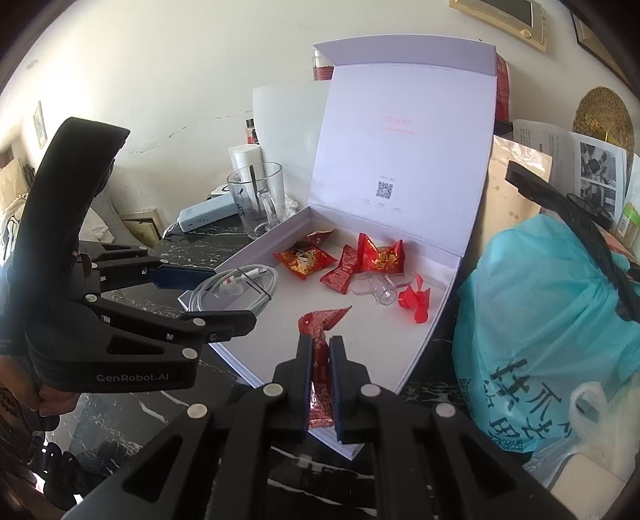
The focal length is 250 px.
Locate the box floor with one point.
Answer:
(380, 340)

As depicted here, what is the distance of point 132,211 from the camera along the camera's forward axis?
2.913ft

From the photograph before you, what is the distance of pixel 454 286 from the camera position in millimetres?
276

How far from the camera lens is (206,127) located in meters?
0.560

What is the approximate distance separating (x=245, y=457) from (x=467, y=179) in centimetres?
28.6

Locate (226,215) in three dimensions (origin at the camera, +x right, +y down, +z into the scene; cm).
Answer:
(-18.9, -12.7, 47.3)

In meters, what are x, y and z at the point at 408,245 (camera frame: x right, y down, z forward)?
(0.107, -0.038, 0.280)

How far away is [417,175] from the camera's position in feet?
0.810

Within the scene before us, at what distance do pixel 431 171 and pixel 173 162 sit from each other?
796 mm

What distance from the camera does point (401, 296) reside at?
0.263 m

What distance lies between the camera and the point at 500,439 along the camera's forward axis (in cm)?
11.2

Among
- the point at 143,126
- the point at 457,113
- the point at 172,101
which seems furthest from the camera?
the point at 143,126

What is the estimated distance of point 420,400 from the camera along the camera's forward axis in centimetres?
19.3

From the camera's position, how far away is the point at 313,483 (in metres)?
0.149

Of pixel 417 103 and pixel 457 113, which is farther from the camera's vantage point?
pixel 417 103

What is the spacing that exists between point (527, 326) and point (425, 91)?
0.268 meters

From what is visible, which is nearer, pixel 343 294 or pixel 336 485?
pixel 336 485

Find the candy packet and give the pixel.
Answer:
(320,328)

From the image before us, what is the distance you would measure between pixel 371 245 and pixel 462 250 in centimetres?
10.8
